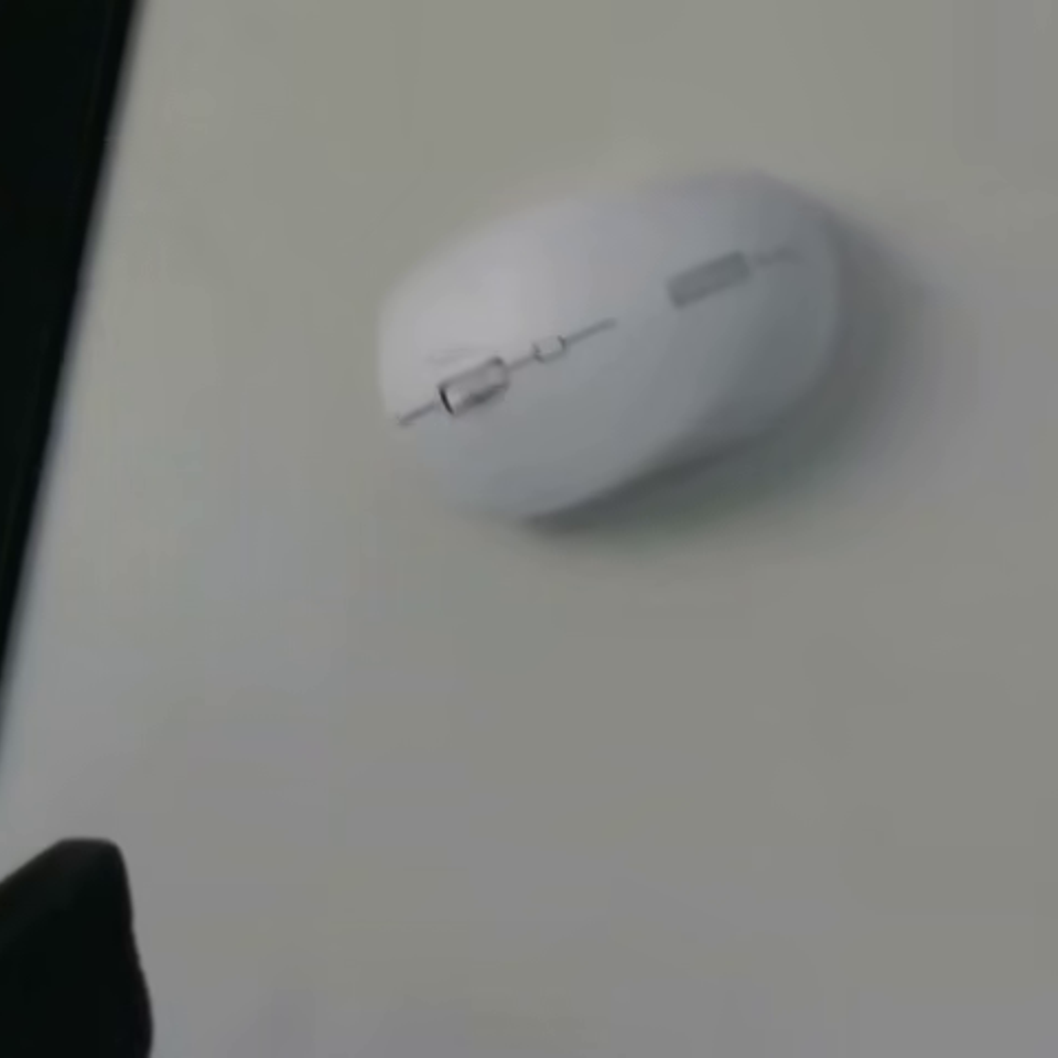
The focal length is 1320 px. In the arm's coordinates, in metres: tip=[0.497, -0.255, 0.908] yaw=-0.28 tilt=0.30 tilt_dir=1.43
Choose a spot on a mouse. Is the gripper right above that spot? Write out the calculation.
Mouse: at (609, 342)
Going straight down, the gripper lands at: (657, 590)
Error right in the picture ≈ -0.010 m
Error up in the picture ≈ 0.055 m
Picture right, in the arm's axes = (cos(yaw), sin(yaw)) = (cos(-0.28), sin(-0.28)) = (0.961, -0.276)
Picture up, in the arm's axes = (-sin(yaw), cos(yaw)) = (0.276, 0.961)
Move = error right * picture right + error up * picture up = -0.010 * (0.961, -0.276) + 0.055 * (0.276, 0.961) = (0.006, 0.056) m
Target = tip + move = (0.497, -0.255) + (0.006, 0.056) = (0.503, -0.199) m
Distance to move = sqrt(0.006^2 + 0.056^2) = 0.056 m
Lined up (within 0.02 m)? 0.056 >= 0.02, so no
